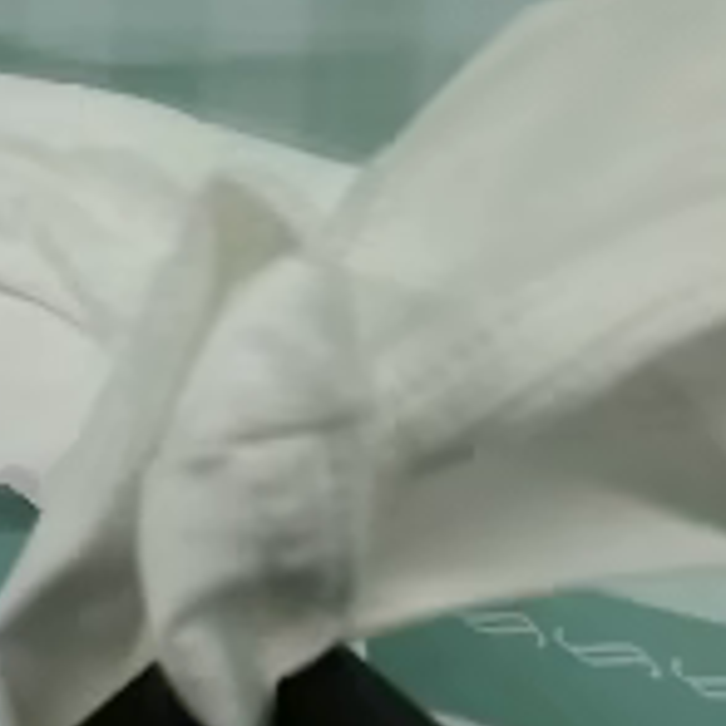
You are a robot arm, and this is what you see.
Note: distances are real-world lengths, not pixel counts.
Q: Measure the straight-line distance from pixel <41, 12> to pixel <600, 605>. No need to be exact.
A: around 28 cm
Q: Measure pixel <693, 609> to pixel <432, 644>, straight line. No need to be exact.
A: around 9 cm
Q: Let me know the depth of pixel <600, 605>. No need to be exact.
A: around 35 cm
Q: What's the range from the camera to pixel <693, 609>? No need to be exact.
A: around 34 cm
